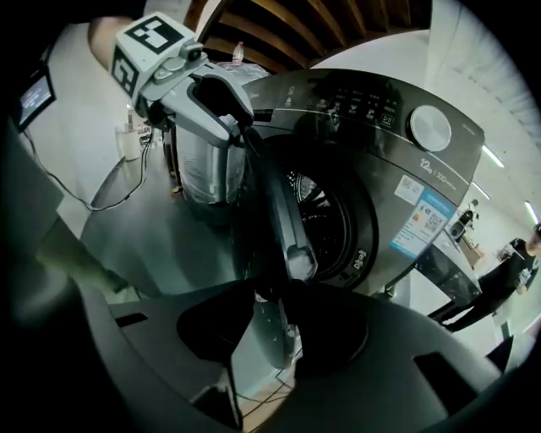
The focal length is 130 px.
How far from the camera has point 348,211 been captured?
8.90 inches

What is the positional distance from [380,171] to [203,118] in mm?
252

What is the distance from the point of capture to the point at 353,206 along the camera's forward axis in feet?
0.70

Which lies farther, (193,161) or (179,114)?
(193,161)

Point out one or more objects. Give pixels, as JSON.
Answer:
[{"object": "washing machine", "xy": [406, 170]}, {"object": "door", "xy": [282, 211]}]

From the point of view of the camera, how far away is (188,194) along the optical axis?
3.109 feet

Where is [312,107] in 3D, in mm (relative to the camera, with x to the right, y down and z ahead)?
(72, -202, 185)

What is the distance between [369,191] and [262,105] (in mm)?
312

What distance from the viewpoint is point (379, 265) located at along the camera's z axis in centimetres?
20.2

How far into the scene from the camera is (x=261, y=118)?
0.28 m

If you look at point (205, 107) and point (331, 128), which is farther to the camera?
point (331, 128)

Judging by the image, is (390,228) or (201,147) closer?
(390,228)

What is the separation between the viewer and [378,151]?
0.15m

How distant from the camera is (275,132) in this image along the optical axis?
0.26 metres

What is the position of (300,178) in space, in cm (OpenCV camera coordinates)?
(6.5, -9.4, 29.0)

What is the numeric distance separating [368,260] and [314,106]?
1.033 feet

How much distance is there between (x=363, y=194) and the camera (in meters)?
0.19
